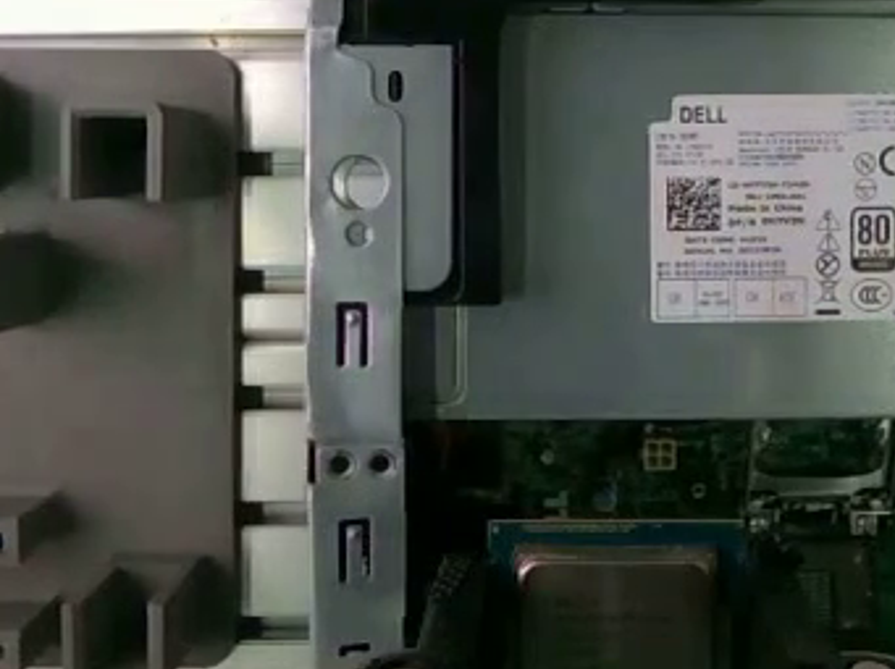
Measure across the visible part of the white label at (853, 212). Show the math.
Real size ≈ 4.2 cm
Edges: (853, 95), (853, 318)
Size in pixels = 318 − 95 = 223 px
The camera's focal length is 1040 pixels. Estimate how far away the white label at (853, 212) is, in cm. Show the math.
Depth = focal length × real size ÷ size in pixels = 1040 × 4.2 ÷ 223 = 19.6 cm
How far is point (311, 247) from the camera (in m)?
0.18
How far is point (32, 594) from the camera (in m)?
0.35
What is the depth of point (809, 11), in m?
0.19
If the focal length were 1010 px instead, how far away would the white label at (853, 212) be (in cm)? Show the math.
Depth = focal length × real size ÷ size in pixels = 1010 × 4.2 ÷ 223 = 19.0 cm
